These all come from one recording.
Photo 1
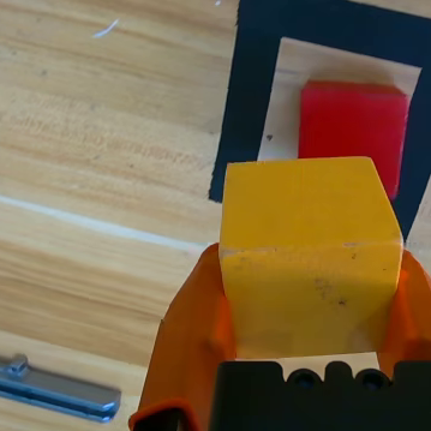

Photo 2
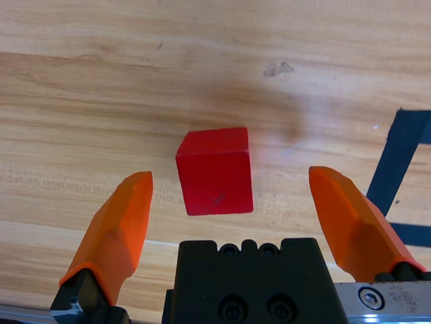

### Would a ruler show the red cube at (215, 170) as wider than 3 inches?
No.

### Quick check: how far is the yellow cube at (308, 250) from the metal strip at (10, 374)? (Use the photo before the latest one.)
10.3 inches.

